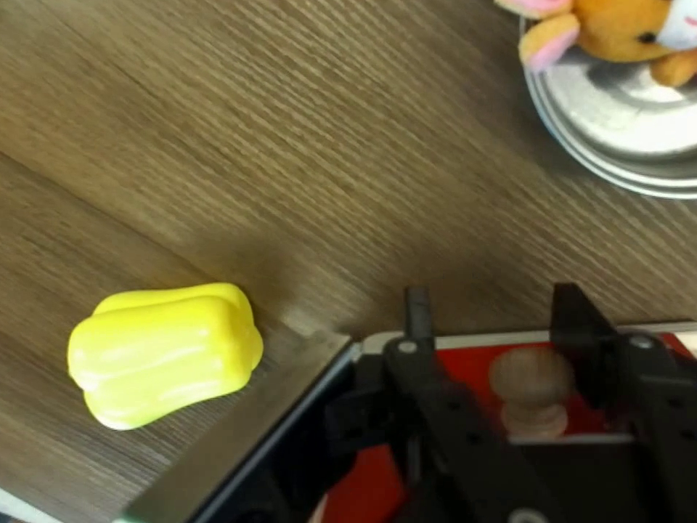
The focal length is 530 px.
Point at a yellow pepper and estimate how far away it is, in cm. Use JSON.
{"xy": [165, 356], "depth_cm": 18.4}
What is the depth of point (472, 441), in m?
0.09
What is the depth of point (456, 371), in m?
0.19
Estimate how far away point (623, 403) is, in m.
0.11
